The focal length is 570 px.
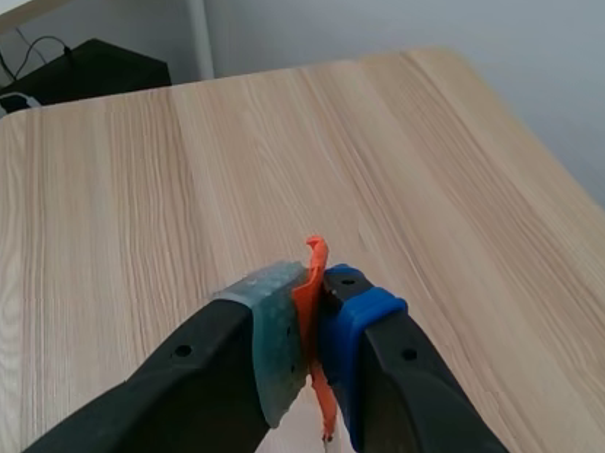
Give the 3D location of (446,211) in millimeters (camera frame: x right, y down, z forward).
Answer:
(144, -14, 562)

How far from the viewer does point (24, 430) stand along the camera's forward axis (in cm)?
42.7

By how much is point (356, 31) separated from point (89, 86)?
2.024 feet

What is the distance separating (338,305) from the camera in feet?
0.35

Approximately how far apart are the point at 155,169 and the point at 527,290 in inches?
15.60

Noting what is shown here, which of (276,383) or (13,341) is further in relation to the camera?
(13,341)

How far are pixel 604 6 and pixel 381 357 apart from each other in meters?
0.87

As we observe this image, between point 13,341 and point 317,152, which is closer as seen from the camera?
point 13,341

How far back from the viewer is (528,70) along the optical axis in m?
0.90

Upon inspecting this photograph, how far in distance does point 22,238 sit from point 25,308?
0.286 ft

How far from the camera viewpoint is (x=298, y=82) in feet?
2.41

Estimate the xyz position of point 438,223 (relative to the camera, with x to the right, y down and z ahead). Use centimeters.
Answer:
(13.3, -0.3, 55.1)

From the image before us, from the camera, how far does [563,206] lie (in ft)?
1.83

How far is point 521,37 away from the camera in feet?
2.90

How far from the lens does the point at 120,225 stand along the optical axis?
0.57 m

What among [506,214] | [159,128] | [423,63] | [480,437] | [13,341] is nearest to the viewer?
[480,437]

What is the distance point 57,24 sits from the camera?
5.118 ft

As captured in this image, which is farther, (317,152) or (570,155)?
(570,155)

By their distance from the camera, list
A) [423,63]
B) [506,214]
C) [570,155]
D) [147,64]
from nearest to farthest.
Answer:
[506,214]
[423,63]
[570,155]
[147,64]

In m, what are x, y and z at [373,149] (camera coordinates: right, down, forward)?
(0.080, -0.085, 0.635)

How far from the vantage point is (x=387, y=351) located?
0.09m

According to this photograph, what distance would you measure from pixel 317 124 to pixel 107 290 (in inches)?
11.74

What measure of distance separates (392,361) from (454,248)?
0.46m
